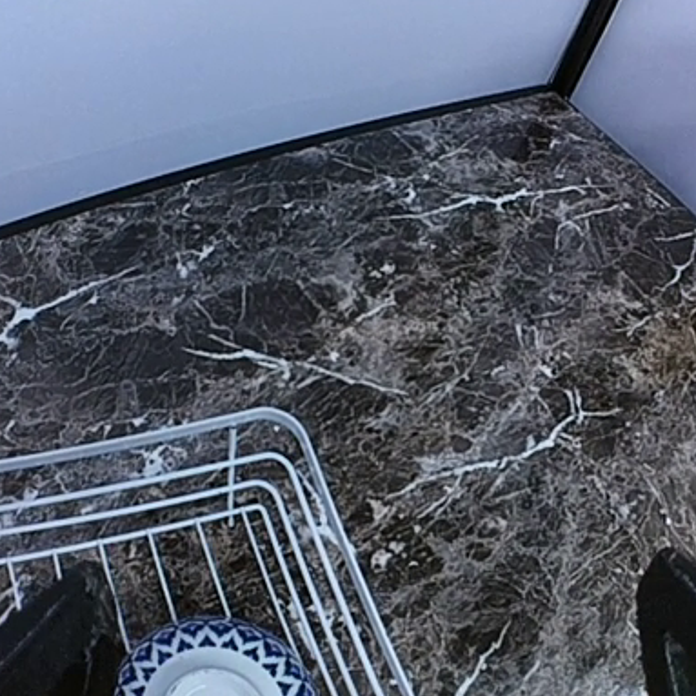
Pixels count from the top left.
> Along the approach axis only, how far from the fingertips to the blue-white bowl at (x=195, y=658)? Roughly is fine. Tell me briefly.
Estimated 92 mm.
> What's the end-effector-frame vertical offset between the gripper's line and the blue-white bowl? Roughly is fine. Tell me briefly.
Should be 185 mm down.
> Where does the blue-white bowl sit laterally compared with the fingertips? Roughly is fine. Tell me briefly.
Approximately 84 mm left.
